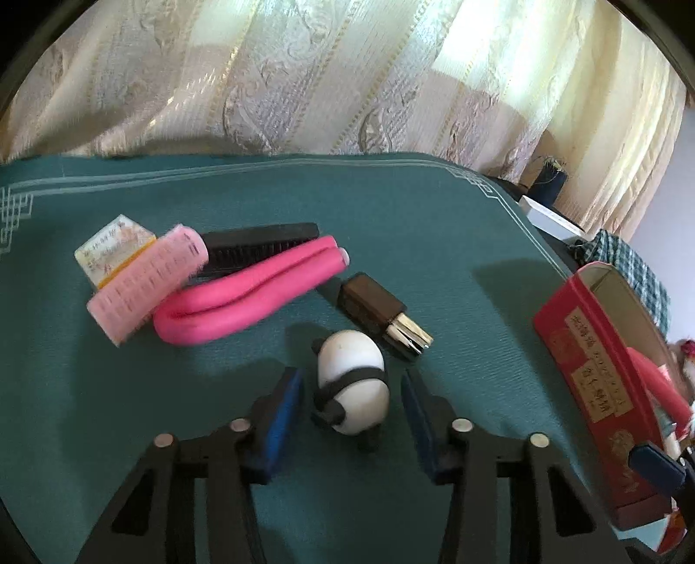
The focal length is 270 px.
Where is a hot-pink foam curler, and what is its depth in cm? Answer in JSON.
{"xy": [199, 314], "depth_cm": 12.3}
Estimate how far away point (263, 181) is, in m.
0.247
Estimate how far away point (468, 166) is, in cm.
42.2
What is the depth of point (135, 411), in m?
0.095
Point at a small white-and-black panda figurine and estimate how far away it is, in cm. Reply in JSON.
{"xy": [351, 398], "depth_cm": 10.2}
